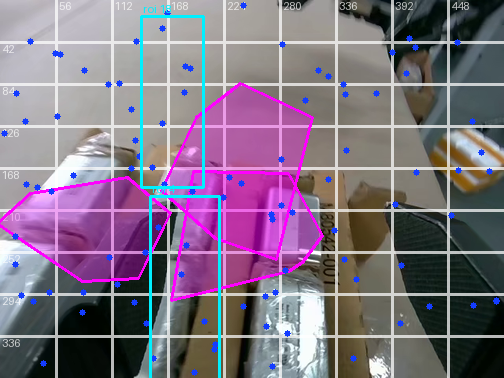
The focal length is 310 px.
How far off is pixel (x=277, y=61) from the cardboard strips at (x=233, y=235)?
~25 cm.
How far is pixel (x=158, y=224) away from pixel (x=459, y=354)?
~8 cm.
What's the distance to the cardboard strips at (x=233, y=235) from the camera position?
~13 cm.
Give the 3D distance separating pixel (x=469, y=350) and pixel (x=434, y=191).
~18 cm.
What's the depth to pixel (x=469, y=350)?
~6 cm.
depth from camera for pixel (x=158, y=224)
~9 cm.
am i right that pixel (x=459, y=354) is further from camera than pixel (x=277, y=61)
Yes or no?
No.
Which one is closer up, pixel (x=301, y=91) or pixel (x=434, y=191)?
Pixel (x=434, y=191).
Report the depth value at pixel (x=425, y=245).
~8 cm.
